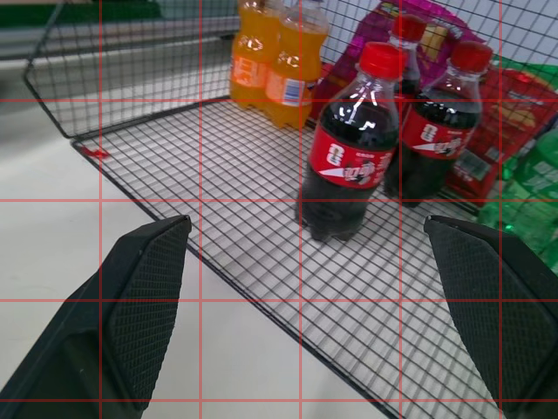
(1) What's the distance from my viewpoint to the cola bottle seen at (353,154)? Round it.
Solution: 9in
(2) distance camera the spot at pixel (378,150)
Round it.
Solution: 9in
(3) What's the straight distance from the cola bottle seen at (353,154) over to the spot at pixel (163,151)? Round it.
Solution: 8in
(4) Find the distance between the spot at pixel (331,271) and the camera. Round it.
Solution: 11in
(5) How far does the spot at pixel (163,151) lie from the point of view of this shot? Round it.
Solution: 14in
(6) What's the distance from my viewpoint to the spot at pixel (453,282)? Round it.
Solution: 3in
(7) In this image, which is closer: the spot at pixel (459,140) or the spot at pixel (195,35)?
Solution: the spot at pixel (459,140)
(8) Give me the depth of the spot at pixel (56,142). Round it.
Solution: 13in
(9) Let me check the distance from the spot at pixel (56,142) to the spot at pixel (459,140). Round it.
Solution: 15in
